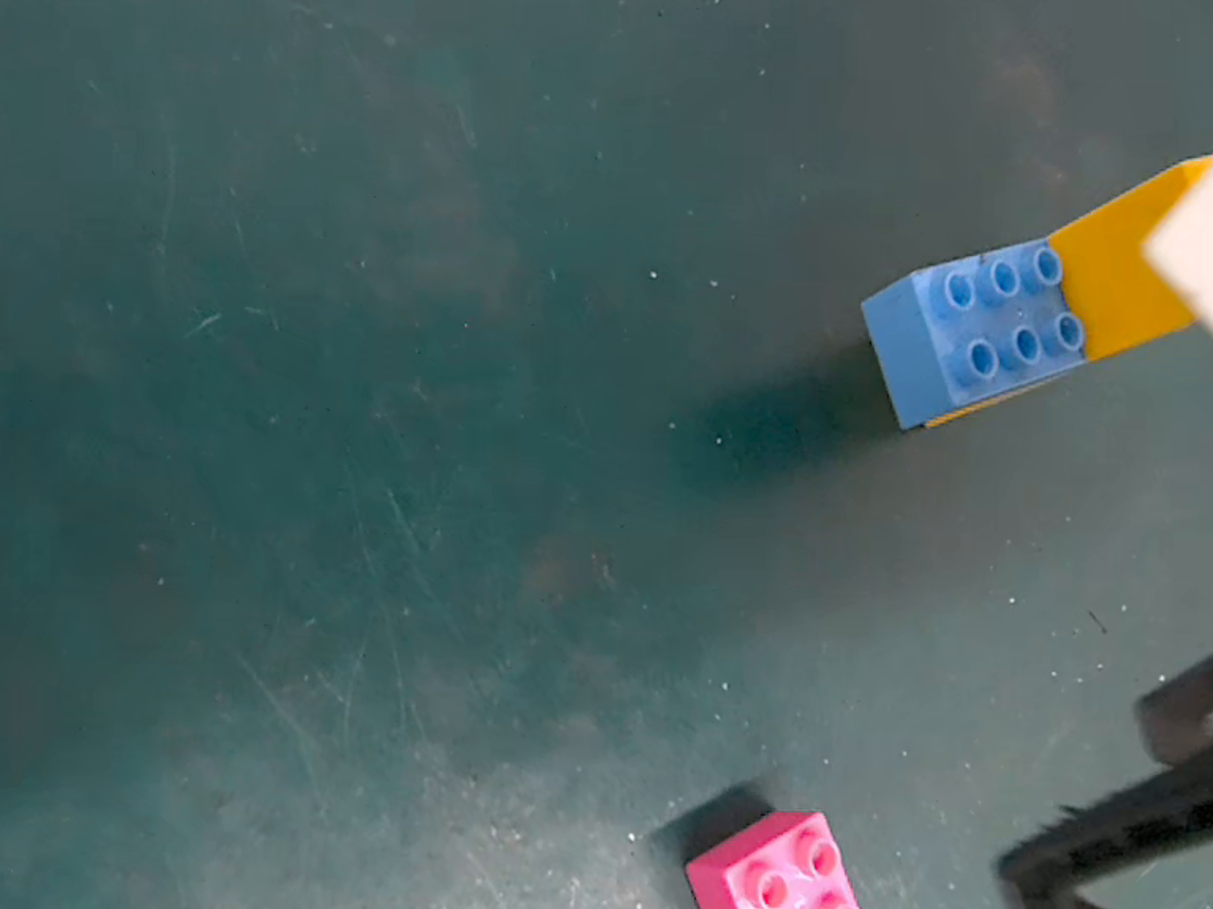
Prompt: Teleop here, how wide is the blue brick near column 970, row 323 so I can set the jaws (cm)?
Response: approximately 3 centimetres

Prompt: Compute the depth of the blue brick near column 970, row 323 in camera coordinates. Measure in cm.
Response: approximately 25 centimetres

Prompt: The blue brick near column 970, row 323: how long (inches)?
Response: approximately 2 inches

